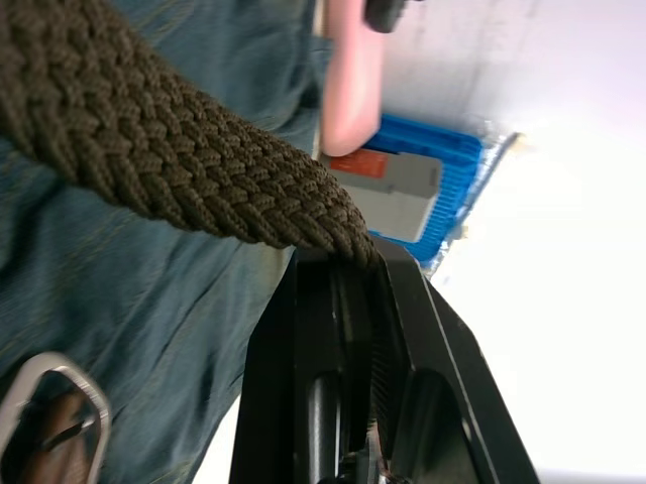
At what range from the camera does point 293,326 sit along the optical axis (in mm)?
63

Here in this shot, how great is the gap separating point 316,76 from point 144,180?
9.24 inches

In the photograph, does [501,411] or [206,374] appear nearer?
[501,411]

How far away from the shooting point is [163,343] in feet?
0.604

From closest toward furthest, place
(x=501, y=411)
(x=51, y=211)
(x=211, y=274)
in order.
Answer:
(x=501, y=411) < (x=51, y=211) < (x=211, y=274)

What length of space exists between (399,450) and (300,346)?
2.4cm

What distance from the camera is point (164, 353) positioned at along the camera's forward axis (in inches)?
7.58

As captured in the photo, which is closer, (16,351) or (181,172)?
(181,172)

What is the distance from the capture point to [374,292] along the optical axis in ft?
0.236

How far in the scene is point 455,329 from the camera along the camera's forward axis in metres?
0.064

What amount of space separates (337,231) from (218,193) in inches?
0.86

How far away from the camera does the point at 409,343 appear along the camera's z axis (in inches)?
2.37

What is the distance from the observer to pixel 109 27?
66 mm

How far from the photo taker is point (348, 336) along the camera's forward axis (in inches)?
2.49

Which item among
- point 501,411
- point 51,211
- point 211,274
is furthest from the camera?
point 211,274

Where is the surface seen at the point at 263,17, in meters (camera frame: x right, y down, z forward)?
(-0.030, -0.112, 0.197)

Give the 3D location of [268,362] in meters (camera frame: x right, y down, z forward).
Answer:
(-0.008, 0.019, 0.061)

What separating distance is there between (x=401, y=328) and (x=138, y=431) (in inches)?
6.89

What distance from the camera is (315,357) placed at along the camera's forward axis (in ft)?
0.193

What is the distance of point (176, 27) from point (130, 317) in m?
0.110

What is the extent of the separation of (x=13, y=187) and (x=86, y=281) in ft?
0.146

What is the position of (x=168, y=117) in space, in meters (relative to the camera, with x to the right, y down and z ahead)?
(-0.027, -0.021, 0.067)
